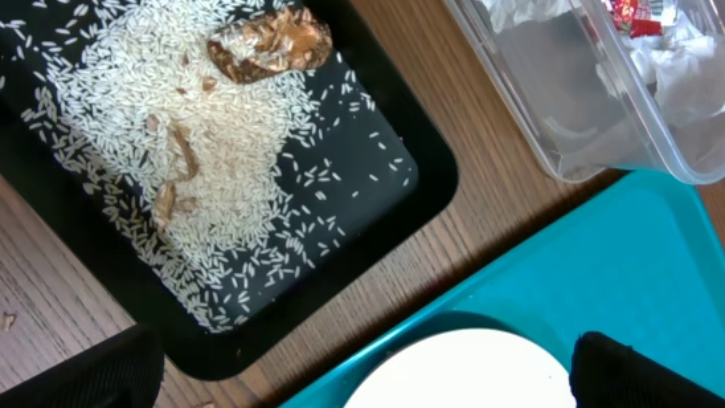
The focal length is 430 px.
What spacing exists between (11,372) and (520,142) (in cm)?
34.1

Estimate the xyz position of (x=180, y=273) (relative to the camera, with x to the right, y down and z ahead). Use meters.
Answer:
(-0.106, 0.041, 0.253)

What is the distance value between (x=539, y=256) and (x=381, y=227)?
0.119m

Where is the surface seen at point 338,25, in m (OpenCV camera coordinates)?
(-0.014, -0.103, 0.246)

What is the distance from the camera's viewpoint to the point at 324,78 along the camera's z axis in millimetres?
261

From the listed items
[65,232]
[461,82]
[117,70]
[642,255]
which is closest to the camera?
[65,232]

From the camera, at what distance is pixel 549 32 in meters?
0.243

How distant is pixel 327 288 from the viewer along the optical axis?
0.254m

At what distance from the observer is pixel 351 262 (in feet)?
0.849

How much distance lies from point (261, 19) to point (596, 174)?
9.47 inches

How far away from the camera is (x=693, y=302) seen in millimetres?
330

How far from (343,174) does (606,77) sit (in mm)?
151

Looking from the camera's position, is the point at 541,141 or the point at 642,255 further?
the point at 642,255

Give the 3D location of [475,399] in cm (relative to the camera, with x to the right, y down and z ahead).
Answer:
(7.7, 13.3, 29.3)

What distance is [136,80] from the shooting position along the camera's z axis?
0.240 m

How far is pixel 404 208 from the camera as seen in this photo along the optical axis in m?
0.273

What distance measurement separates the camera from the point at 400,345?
28.4cm

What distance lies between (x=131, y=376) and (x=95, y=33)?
22.0 cm

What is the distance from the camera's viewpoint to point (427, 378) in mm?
284

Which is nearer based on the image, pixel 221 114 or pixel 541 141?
pixel 221 114

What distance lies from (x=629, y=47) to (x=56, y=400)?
0.325 metres

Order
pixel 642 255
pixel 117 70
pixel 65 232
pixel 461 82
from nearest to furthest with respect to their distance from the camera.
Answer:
pixel 65 232, pixel 117 70, pixel 461 82, pixel 642 255

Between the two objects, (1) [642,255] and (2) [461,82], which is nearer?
(2) [461,82]
